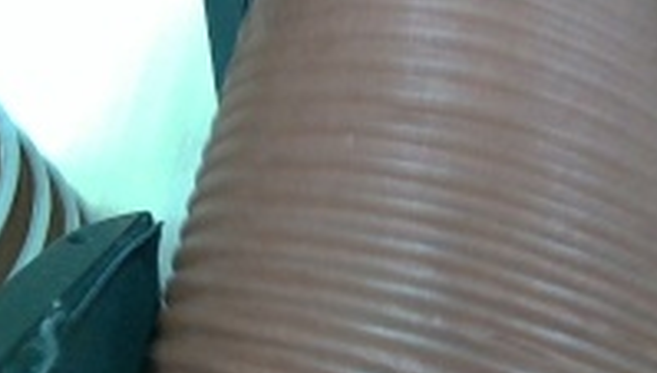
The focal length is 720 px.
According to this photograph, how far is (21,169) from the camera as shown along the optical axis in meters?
0.163

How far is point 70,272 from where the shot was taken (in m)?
0.081

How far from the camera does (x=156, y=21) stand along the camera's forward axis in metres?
0.263

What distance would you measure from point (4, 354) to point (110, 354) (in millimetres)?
16

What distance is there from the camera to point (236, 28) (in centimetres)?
12.7

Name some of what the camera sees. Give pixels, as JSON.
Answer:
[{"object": "ribbed wall", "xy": [473, 216]}]

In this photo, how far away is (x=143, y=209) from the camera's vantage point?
8.54 inches

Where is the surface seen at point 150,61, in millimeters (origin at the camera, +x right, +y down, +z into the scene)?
(-61, -43, 252)

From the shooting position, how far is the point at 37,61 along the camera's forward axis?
0.861ft

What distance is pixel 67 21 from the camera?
0.892 feet

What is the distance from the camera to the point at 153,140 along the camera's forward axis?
0.231m

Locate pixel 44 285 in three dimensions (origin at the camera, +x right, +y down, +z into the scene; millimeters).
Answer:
(-30, 11, 79)
